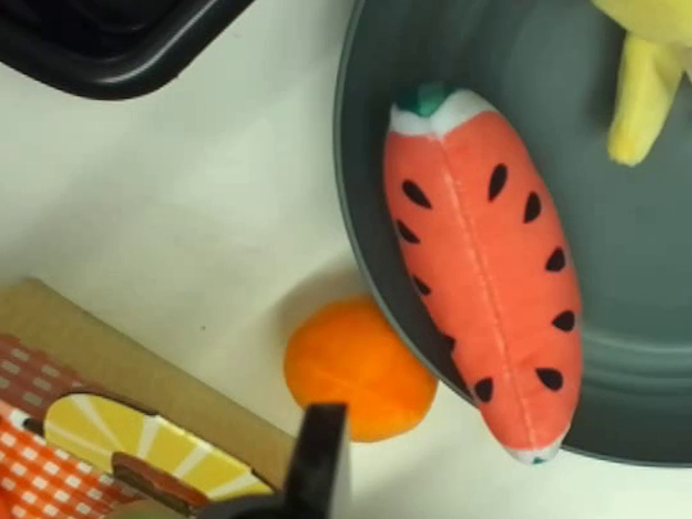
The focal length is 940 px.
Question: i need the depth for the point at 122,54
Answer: Approximately 0.304 metres.

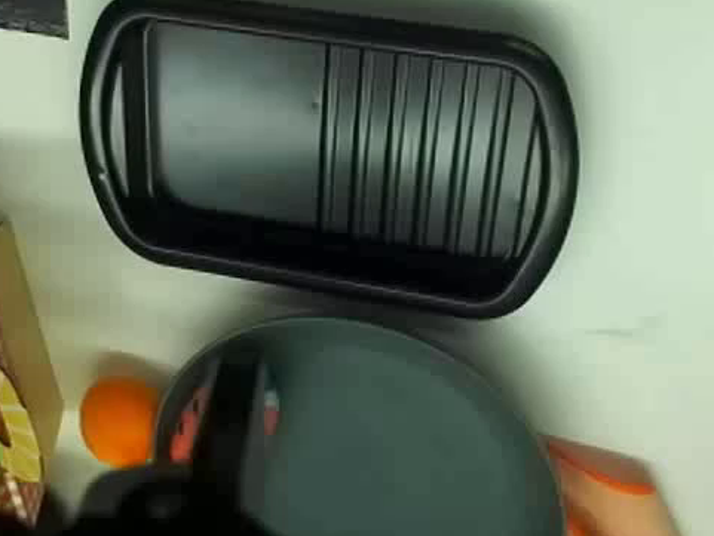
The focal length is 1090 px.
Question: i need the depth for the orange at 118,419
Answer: Approximately 0.651 metres.

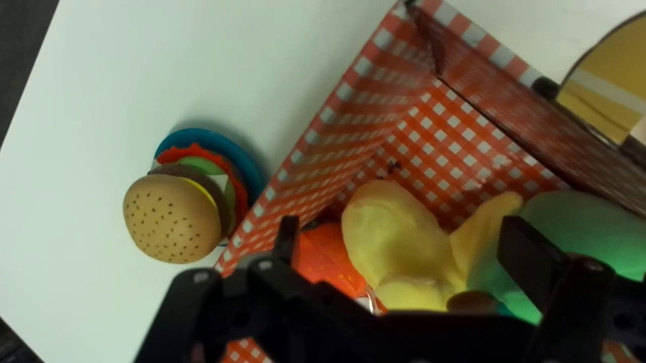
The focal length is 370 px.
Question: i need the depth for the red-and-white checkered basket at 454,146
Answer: Approximately 0.207 metres.

